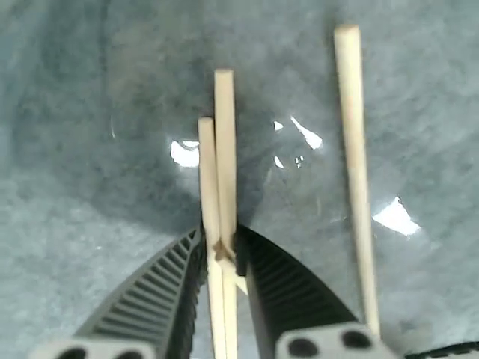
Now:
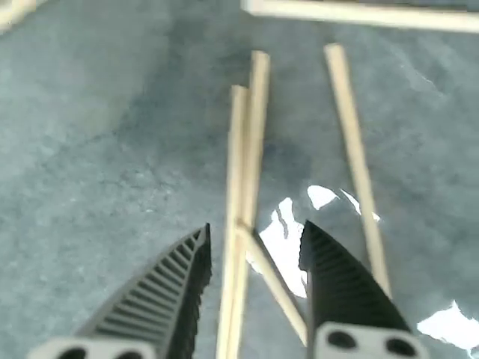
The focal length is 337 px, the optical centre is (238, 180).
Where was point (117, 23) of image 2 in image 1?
out of view
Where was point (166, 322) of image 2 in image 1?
on the gripper
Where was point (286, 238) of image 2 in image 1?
hidden
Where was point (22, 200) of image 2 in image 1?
out of view
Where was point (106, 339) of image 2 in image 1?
on the gripper
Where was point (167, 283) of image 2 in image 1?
on the gripper
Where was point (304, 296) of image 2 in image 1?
hidden
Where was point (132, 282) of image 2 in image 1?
on the gripper
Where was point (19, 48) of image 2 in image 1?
out of view
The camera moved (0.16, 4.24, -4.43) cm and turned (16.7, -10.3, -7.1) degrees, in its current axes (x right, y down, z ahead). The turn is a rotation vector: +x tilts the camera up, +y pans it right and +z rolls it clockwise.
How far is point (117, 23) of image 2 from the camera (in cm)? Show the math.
Match in image 1: out of view, so can't triangulate
Estimated depth ≈ 12.9 cm
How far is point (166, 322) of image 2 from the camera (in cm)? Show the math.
Match in image 1: it moves with the camera, so can't triangulate
Estimated depth ≈ 8.1 cm
